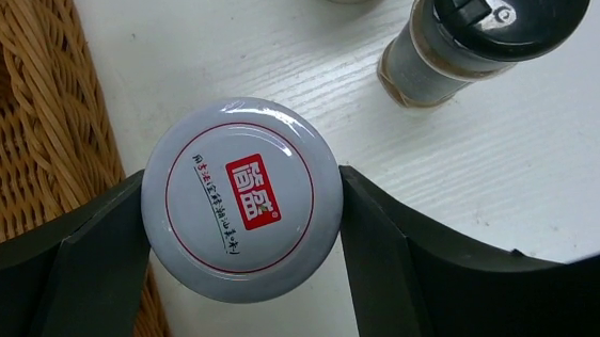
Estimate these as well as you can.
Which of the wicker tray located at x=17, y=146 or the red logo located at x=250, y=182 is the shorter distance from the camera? red logo
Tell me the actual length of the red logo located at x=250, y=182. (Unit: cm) 1.9
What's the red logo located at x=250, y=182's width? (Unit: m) 0.010
